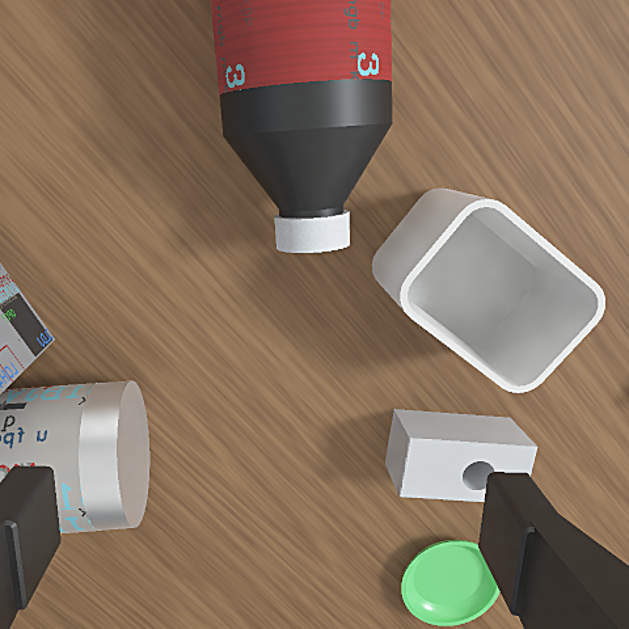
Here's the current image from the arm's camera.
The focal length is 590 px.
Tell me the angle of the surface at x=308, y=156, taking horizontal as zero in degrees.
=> 34°
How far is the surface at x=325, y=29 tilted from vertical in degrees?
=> 81°
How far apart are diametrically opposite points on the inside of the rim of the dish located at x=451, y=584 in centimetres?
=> 5.0 centimetres
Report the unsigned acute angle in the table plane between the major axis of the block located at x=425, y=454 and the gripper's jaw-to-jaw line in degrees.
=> 5°
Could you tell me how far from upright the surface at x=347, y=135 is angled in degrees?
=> 50°
